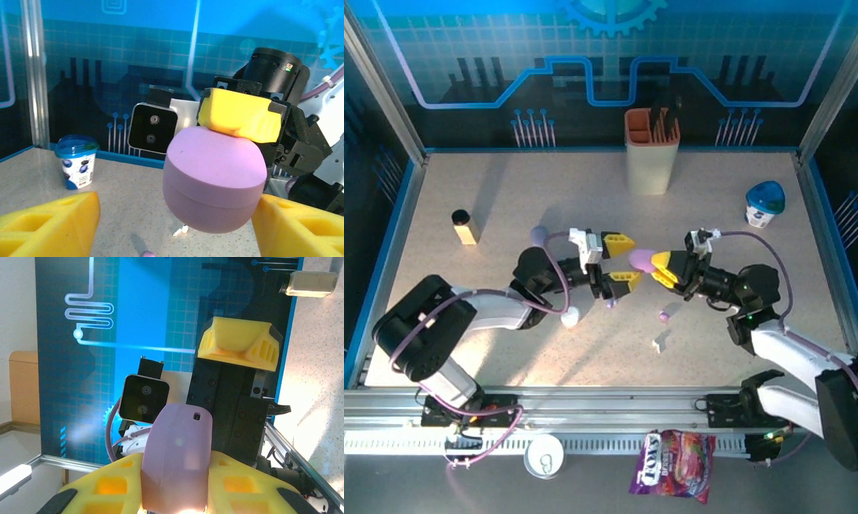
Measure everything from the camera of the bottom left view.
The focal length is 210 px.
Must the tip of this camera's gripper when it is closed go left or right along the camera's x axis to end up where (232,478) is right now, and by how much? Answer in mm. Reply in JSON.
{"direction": "right", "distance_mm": 18}

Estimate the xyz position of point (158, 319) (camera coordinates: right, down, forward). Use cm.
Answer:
(-5.5, -25.0, 76.8)

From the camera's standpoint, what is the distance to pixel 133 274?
75.7cm

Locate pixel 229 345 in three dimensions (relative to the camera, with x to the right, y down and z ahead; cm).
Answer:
(3.2, -2.3, 11.8)

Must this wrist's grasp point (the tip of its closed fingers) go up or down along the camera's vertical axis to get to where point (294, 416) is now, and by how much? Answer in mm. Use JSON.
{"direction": "down", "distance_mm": 43}

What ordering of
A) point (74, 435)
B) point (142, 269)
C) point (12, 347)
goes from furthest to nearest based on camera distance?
point (12, 347) > point (74, 435) > point (142, 269)

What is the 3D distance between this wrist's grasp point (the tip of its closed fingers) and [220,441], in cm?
6.9

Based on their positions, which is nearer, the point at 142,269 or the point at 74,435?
the point at 142,269

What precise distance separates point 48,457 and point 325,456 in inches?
39.35

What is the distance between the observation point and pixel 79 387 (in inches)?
33.90

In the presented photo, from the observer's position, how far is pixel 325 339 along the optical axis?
45.4cm

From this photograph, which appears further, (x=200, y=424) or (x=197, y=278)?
(x=197, y=278)

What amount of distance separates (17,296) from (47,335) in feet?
5.00

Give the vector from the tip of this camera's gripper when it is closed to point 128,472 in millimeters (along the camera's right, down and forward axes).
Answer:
(-17, -5, -20)

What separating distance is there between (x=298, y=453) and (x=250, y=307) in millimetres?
482

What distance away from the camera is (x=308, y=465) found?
456 millimetres

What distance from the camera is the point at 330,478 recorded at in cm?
38.5

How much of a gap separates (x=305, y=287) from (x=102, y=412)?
77.3 cm

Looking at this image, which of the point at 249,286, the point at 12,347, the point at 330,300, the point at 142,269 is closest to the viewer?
the point at 330,300

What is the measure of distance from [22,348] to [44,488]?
1.34 meters

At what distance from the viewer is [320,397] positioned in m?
0.45

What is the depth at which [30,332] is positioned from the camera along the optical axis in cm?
210.7

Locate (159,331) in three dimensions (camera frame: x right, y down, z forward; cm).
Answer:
(-4.9, -20.7, 77.4)

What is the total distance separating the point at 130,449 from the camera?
1.393 feet

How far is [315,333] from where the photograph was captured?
19.53 inches

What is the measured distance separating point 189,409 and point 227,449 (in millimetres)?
75

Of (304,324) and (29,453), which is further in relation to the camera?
(29,453)
